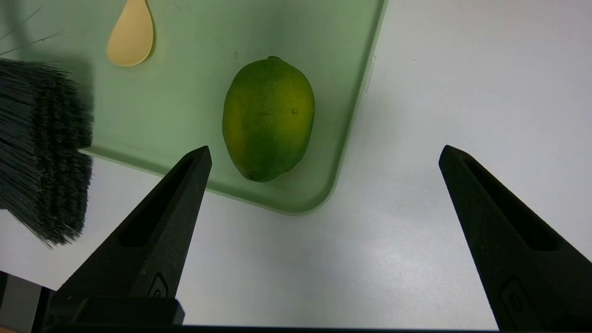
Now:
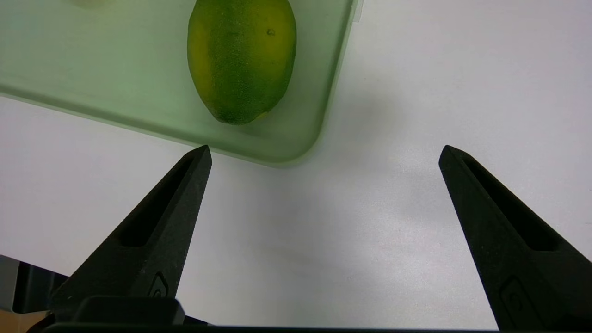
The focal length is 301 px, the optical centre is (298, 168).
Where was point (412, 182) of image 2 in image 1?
[414, 233]
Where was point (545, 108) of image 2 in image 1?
[532, 172]
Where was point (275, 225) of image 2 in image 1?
[290, 268]
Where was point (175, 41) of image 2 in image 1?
[208, 104]
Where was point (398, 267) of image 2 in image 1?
[402, 310]
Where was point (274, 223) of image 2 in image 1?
[289, 266]
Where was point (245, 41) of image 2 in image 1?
[273, 119]
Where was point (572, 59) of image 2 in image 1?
[552, 131]
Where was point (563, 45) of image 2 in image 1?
[544, 119]
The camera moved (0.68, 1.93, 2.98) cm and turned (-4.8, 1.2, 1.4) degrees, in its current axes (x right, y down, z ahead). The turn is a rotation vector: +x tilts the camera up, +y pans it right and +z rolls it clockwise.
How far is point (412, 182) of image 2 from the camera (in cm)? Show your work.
Same point in image 1: (414, 233)
Lens distortion: small
With the camera's turn undone = (414, 233) rotated by (4.8, -1.2, -1.4) degrees = (406, 204)
Parallax in y = 204 - 182 = 22 px
Pixels from centre = 204 - 168 = 36 px
Depth = (focal length * move down - pixels from centre * move ahead) / parallax = (301 * 1.93 - 36 * 2.98) / 22 = (580.93 - 107.28) / 22 = 473.65 / 22 = 21.5 cm
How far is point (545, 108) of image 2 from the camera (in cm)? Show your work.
Same point in image 1: (532, 172)
Lens distortion: small
With the camera's turn undone = (532, 172) rotated by (4.8, -1.2, -1.4) degrees = (522, 141)
Parallax in y = 141 - 108 = 33 px
Pixels from centre = 141 - 168 = -27 px
Depth = (focal length * move down - pixels from centre * move ahead) / parallax = (301 * 1.93 - (-27) * 2.98) / 33 = (580.93 - (-80.46)) / 33 = 661.39 / 33 = 20.0 cm
